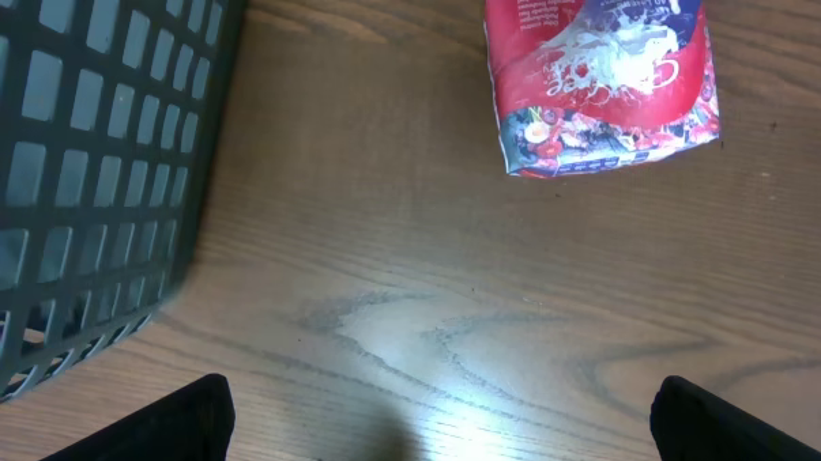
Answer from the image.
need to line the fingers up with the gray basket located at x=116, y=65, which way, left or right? left
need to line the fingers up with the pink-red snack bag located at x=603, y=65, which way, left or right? right
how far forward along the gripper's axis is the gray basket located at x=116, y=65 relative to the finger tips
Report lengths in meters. 0.156 meters
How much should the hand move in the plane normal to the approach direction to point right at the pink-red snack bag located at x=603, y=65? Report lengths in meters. 0.099 meters to the right, 0.053 meters up
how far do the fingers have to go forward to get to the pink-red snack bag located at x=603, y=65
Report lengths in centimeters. 21.2 centimeters
